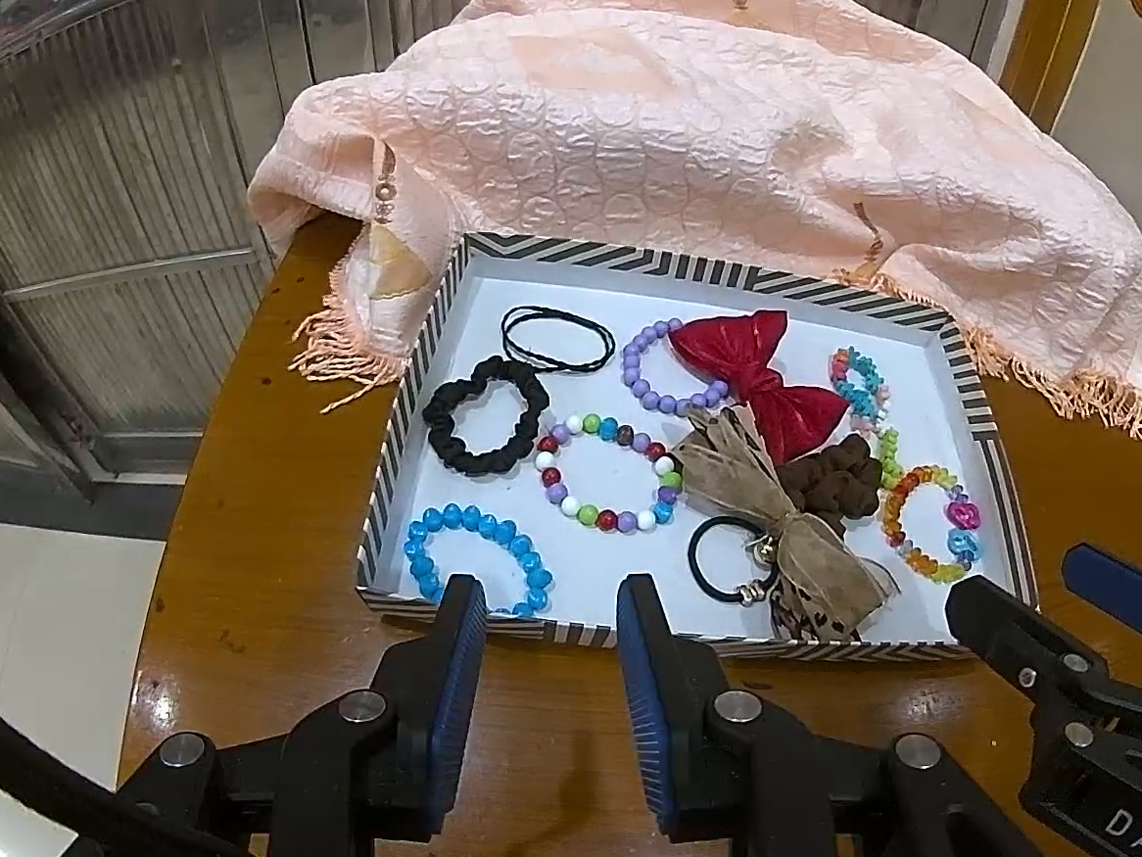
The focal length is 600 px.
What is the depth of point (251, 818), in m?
0.063
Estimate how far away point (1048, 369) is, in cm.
36.0
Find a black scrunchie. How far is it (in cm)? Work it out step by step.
Pixel: (442, 405)
Endpoints: (435, 451), (542, 387)
Apparent size = sqrt((542 - 435)^2 + (451 - 387)^2) = 125 px
Real size ≈ 6.2 cm
Distance = focal length * real size / apparent size = 600 * 6.2 / 125 = 29.8 cm
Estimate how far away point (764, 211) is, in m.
0.364
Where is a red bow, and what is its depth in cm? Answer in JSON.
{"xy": [730, 349], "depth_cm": 32.1}
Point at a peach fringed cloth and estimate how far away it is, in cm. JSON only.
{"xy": [687, 101], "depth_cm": 33.3}
